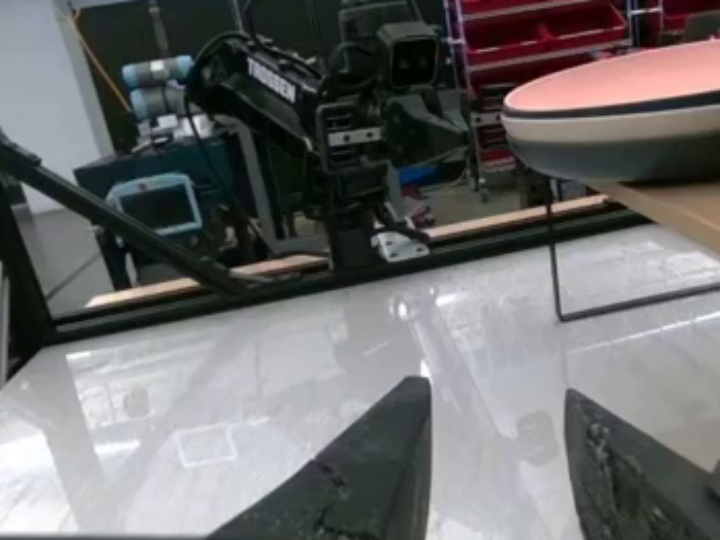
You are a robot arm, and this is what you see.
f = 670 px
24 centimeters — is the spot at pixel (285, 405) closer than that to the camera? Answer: nope
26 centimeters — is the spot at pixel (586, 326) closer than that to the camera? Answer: nope
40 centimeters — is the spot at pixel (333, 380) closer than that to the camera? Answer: nope
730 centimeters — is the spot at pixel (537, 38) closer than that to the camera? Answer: yep
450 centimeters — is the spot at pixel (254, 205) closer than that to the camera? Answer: yep
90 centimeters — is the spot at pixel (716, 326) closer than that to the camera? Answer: yep
